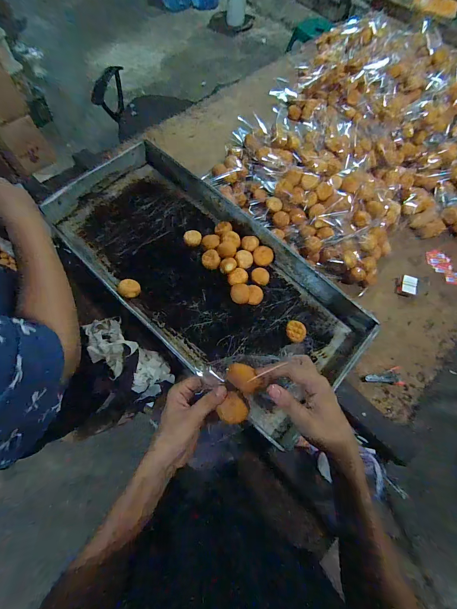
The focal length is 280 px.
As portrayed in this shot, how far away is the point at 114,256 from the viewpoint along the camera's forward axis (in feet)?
2.465

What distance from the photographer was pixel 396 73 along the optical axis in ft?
3.181

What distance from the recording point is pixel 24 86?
175.6 centimetres

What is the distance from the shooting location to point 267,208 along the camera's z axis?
0.831m

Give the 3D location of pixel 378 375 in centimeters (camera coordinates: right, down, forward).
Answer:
(37.6, 17.8, 70.2)

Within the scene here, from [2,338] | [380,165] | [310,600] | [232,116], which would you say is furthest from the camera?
[232,116]

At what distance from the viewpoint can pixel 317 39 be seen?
4.334 feet

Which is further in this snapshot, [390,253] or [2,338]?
[390,253]

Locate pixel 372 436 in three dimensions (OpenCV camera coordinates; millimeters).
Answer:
(328, 301, 639)

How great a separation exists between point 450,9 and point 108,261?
2.000 metres

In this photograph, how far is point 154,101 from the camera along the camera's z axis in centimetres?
159.8

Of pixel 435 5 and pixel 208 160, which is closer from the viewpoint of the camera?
pixel 208 160

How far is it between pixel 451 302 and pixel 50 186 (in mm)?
1241

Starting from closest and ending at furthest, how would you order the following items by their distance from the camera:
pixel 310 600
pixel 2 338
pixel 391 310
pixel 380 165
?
pixel 2 338 < pixel 310 600 < pixel 391 310 < pixel 380 165

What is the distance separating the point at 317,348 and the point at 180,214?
523 millimetres

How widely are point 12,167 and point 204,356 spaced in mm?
1929

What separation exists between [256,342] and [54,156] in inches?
82.00

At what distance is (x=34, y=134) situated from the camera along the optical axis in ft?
5.738

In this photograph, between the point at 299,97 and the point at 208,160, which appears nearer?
the point at 208,160

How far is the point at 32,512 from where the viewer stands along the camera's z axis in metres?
1.078

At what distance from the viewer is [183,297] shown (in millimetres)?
708

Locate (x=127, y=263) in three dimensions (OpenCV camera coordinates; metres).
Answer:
(-0.269, -0.109, 0.745)

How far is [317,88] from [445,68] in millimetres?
465
